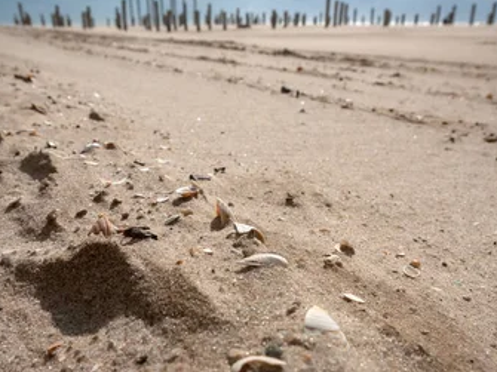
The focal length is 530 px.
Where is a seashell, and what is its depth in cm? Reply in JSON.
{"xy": [255, 368], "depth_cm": 34.7}
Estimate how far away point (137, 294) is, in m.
0.43
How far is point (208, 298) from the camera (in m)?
0.41
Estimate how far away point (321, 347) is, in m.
0.36
